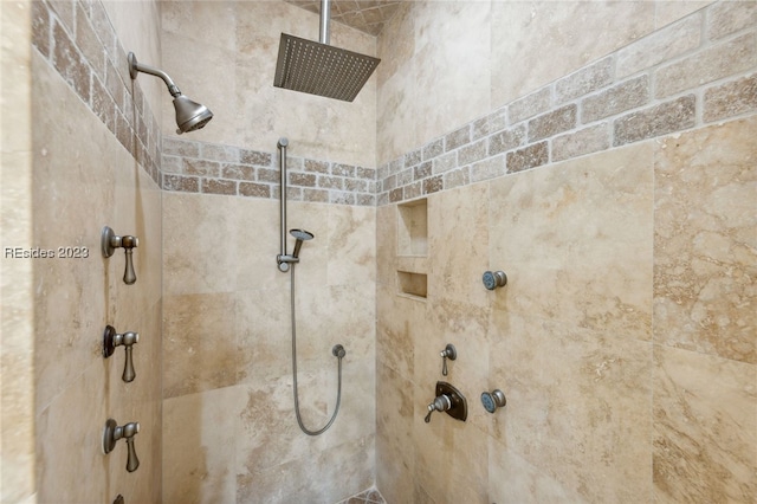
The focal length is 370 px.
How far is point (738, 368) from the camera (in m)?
0.685
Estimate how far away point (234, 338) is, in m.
1.424
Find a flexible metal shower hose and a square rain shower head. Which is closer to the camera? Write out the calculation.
Flexible metal shower hose: at (295, 370), depth ≈ 151.1 cm
Square rain shower head: at (322, 69), depth ≈ 109.5 cm
Depths: 109.5 < 151.1
Answer: square rain shower head
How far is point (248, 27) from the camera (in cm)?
142.6
